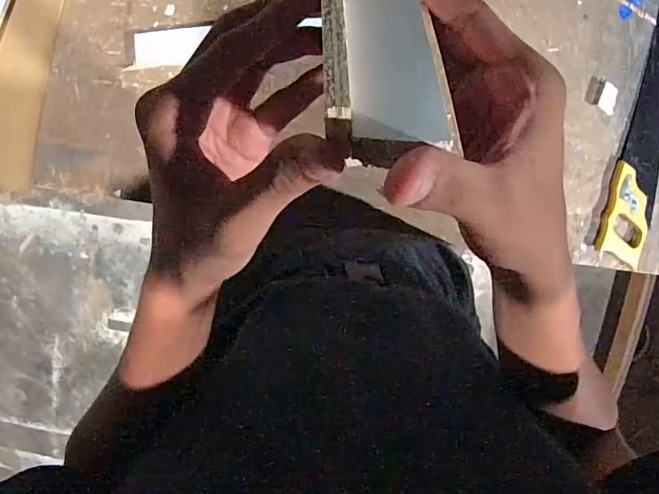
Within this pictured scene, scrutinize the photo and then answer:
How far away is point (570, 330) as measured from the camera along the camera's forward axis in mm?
265

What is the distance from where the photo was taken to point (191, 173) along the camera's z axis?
0.22m

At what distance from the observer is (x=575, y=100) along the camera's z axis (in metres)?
0.67

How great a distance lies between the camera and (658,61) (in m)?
0.66

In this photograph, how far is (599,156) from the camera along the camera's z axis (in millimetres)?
688

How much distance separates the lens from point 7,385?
132.7cm

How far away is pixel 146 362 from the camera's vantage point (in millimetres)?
288

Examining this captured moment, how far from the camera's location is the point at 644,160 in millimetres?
690

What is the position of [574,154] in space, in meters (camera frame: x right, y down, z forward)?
(0.351, -0.123, 0.681)

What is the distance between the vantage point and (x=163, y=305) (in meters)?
0.25
